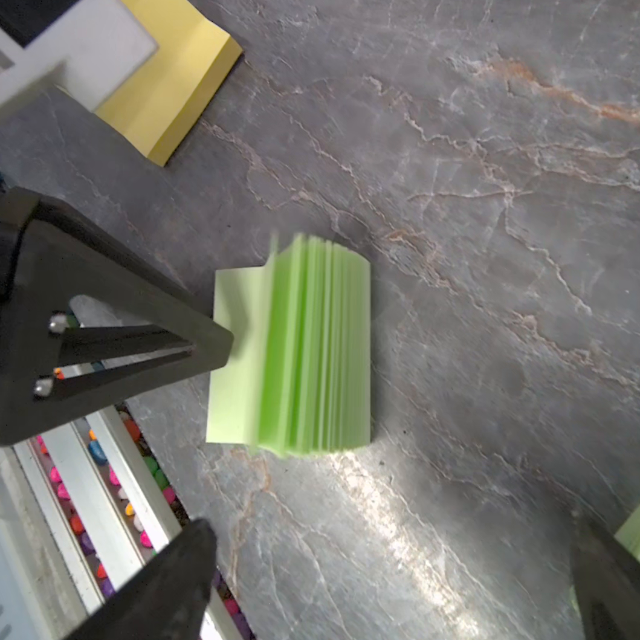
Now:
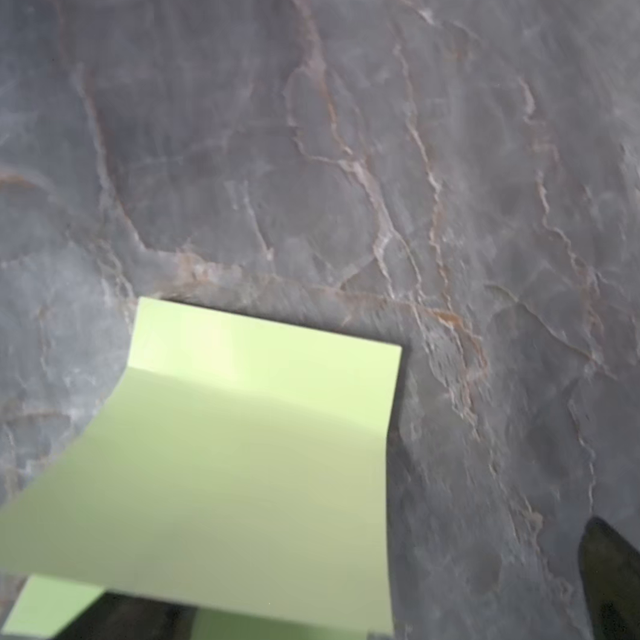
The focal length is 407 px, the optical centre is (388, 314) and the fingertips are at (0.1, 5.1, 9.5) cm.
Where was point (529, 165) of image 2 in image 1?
[396, 115]
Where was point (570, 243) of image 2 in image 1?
[448, 136]
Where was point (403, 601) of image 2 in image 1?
[462, 428]
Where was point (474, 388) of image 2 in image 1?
[435, 264]
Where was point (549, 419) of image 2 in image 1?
[498, 250]
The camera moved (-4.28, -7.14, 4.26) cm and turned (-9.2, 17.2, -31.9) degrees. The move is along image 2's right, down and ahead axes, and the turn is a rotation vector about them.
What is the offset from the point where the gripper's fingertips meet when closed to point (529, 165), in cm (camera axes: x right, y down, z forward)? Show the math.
Match in image 1: (396, 115)
Lens distortion: small
Without the rotation = (396, 115) rotated by (9.2, -17.2, 31.9) degrees = (408, 34)
Disparity in y = 34 − 165 = -131 px
Pixels from centre = 34 − 314 = -280 px
Depth = (focal length × move down − pixels from centre × move ahead) ÷ disparity = (407 × (-7.14) − (-280) × 4.26) ÷ (-131) = (-2905.98 − (-1192.8)) ÷ (-131) = -1713.18 ÷ (-131) = 13.1 cm
Right of the camera ≈ 4.5 cm
Down from the camera ≈ -4.5 cm
Offset = (right, down, depth) − fingertips = (4.5, -4.5, 13.1) − (0.1, 5.1, 9.5) = (4.4, -9.6, 3.6) cm
Is that point where the fingertips would close? no
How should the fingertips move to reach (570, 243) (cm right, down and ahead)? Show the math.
Match in image 1: (448, 136)
Lens distortion: small
Without the rotation = (448, 136) rotated by (9.2, -17.2, 31.9) degrees = (439, 92)
Disparity in y = 92 − 243 = -151 px
Pixels from centre = 92 − 314 = -222 px
Depth = (focal length × move down − pixels from centre × move ahead) ÷ disparity = (407 × (-7.14) − (-222) × 4.26) ÷ (-151) = (-2905.98 − (-945.72)) ÷ (-151) = -1960.26 ÷ (-151) = 13.0 cm
Right of the camera ≈ 5.8 cm
Down from the camera ≈ -2.1 cm
Offset = (right, down, depth) − fingertips = (5.8, -2.1, 13.0) − (0.1, 5.1, 9.5) = (5.7, -7.2, 3.5) cm
Is that point where the fingertips would close? no
